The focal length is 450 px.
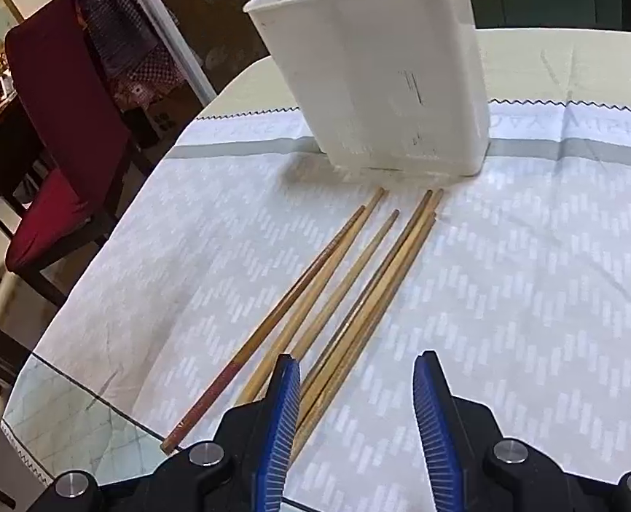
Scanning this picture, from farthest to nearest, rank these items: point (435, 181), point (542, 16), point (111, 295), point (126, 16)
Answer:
point (542, 16), point (126, 16), point (111, 295), point (435, 181)

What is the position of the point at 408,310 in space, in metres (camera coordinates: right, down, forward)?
(0.057, 0.033, 0.269)

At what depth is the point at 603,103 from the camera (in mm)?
307

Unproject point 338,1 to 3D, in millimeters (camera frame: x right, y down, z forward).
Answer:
(11, -149, 233)

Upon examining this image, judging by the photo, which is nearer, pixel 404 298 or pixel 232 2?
pixel 404 298

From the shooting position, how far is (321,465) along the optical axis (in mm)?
230

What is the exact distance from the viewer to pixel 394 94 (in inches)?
11.00

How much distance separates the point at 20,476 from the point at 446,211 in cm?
173.3

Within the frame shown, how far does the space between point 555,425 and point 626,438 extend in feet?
0.130

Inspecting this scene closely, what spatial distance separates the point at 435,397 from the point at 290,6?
0.807 ft

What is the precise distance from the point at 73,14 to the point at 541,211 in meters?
1.395

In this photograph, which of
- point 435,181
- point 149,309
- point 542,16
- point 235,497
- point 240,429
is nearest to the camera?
point 235,497

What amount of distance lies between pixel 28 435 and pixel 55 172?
53.56 inches

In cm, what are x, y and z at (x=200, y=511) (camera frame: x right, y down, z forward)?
(-2.1, 4.4, 6.7)

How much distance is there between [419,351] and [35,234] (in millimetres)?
1355

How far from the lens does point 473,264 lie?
0.270 m

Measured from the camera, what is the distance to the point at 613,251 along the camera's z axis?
0.231 m

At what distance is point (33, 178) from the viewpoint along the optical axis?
2.197 metres

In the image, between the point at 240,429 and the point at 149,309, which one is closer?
the point at 240,429

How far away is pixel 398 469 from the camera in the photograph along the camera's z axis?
8.37 inches

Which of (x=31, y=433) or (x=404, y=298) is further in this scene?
(x=31, y=433)

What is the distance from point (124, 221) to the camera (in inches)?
18.54

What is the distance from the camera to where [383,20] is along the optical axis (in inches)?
9.13
